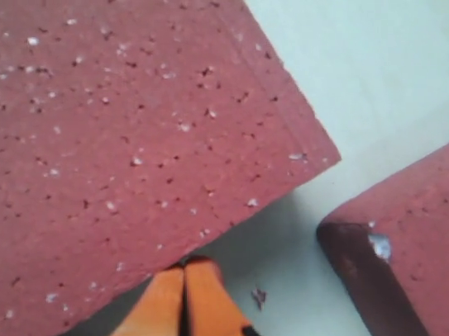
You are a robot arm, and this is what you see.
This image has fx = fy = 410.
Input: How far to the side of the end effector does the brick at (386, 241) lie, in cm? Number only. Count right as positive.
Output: 5.6
